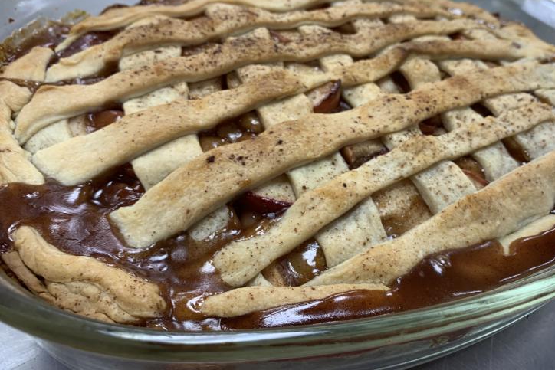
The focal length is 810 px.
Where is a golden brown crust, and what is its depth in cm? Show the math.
Pixel: (253, 55)
Edge pixels: (19, 116), (548, 51)
Size in the image = √((548 − 19)² + (116 − 51)²) = 533 px
Actual size ≈ 24.0 cm
Distance from the camera = focal length × actual size / size in the image = 810 × 24.0 / 533 = 36.5 cm
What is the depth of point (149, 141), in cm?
32.6
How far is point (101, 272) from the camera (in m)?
0.296
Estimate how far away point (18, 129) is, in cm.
33.2
